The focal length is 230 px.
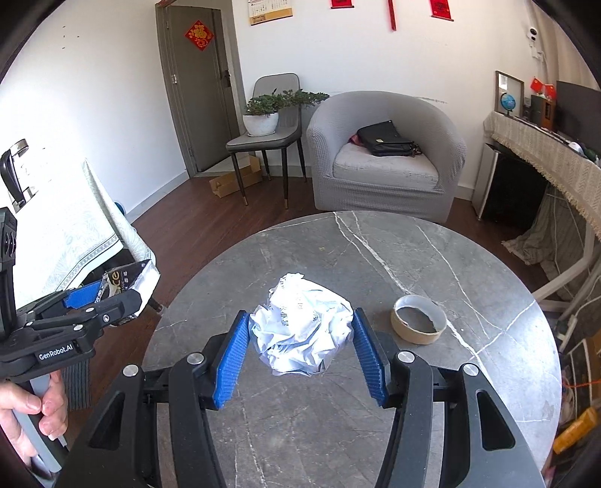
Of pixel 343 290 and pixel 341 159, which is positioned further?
pixel 341 159

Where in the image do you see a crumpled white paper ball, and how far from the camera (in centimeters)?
[300, 330], 10.4 centimeters

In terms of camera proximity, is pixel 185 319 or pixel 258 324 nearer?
pixel 258 324

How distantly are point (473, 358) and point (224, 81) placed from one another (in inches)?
117.84

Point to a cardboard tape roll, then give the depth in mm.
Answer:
(419, 319), 205 mm

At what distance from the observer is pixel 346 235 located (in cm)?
31.7

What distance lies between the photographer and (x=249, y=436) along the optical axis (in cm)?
13.9

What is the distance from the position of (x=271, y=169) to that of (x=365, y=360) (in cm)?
186.1

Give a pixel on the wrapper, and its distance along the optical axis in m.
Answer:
(127, 280), 0.165 m

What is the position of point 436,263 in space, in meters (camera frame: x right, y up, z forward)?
(0.175, -0.013, 0.258)

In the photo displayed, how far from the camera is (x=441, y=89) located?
952mm

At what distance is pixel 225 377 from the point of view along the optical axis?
71 millimetres

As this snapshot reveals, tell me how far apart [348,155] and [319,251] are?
0.88 m

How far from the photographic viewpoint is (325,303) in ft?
0.37

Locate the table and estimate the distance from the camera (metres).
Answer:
(338, 244), 0.303 metres

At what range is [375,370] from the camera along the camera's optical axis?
7.2cm

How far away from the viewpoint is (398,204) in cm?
96.4

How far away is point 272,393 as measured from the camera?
0.17 metres

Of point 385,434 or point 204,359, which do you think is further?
point 385,434

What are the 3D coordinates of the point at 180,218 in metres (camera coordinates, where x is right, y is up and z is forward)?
(-0.864, 0.253, 1.505)

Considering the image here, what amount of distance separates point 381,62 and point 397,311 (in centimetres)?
150.1
